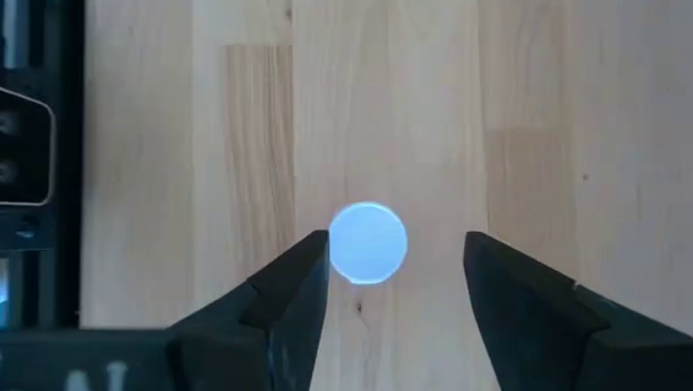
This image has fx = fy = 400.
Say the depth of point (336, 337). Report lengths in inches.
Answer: 7.3
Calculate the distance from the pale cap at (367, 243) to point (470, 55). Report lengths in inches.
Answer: 4.9
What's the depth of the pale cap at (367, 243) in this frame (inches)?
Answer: 5.0
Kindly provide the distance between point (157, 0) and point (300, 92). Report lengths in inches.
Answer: 3.2
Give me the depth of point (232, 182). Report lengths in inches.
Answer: 7.4
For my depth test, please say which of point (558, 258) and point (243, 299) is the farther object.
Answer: point (558, 258)
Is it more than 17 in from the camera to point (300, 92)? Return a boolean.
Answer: false
